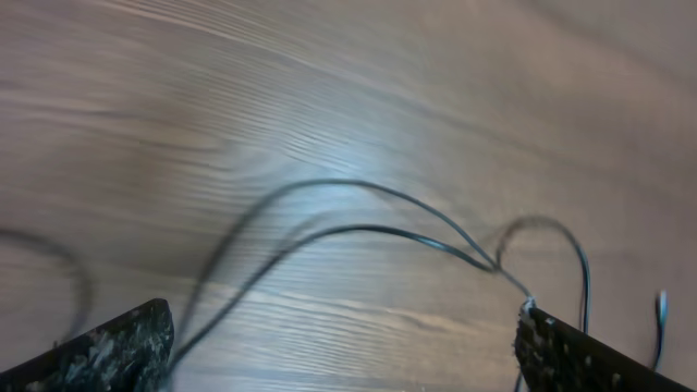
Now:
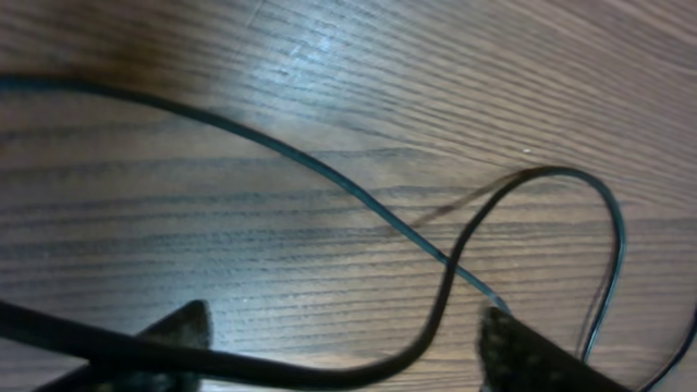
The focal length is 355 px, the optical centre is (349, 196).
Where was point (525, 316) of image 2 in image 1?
[539, 308]
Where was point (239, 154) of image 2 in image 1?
[404, 210]
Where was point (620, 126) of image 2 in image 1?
[564, 200]
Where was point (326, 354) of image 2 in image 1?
[436, 316]
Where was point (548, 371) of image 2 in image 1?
on the gripper
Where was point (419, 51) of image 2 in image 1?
[469, 169]
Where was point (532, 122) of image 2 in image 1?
[520, 198]
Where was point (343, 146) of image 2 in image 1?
[442, 207]
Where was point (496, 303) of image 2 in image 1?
[520, 296]
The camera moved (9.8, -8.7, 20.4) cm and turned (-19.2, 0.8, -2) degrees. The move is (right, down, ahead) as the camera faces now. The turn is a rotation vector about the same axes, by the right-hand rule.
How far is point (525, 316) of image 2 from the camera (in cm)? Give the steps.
Match in image 1: (539, 308)
Lens distortion: small
Corrected for the turn = (539, 308) rotated by (19.2, -0.8, 2) degrees = (522, 191)
Parallax in y = 191 - 316 = -125 px
Pixels from centre = 191 - 196 = -5 px
Depth = (focal length * move down - pixels from centre * move ahead) / parallax = (355 * (-8.7) - (-5) * 20.4) / (-125) = (-3088.5 - (-102)) / (-125) = -2986.5 / (-125) = 23.9 cm
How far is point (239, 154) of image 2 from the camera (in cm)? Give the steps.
Match in image 1: (404, 210)
Lens distortion: small
Corrected for the turn = (404, 210) rotated by (19.2, -0.8, 2) degrees = (403, 90)
Parallax in x = 403 - 239 = 164 px
Pixels from centre = 403 - 349 = 54 px
Depth = (focal length * move right - pixels from centre * move ahead) / parallax = (355 * 9.8 - 54 * 20.4) / 164 = (3479 - 1101.6) / 164 = 2377.4 / 164 = 14.5 cm
